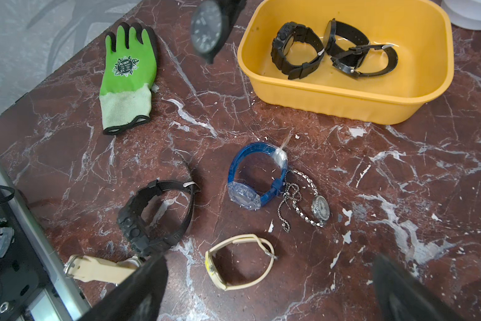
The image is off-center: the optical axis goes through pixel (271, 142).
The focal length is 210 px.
Q: Determine where the blue watch lies with respect to the gripper's fingertips, reporting x, y, z in mm with camera axes x right, y up, z backward.
A: (-28, 1, -129)
Q: Along the camera's axes (x right, y up, z backward), how many mm is the green glove from the gripper's fingertips in x, in y, and in z? Make each value positive if it lies on that axis's positive side of the fingertips.
A: (-250, 210, -288)
